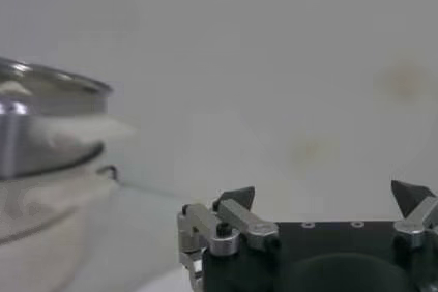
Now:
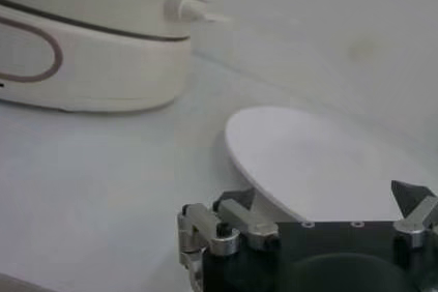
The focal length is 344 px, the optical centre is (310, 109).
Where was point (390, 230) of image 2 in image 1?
on the gripper
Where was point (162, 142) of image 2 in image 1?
out of view
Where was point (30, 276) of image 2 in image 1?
out of view
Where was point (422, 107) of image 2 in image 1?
[384, 204]
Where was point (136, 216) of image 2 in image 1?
out of view
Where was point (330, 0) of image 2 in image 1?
[263, 109]
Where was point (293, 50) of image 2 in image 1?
[232, 166]
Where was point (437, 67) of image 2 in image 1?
[390, 160]
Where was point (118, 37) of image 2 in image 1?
out of view
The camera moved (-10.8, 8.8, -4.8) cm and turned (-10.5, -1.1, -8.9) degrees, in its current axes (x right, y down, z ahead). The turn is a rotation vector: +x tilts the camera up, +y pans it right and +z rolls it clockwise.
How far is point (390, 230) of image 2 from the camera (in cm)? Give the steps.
Same point in image 1: it moves with the camera, so can't triangulate
Depth ~ 16.0 cm
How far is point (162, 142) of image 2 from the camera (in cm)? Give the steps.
Same point in image 1: out of view, so can't triangulate
Depth ~ 34.4 cm
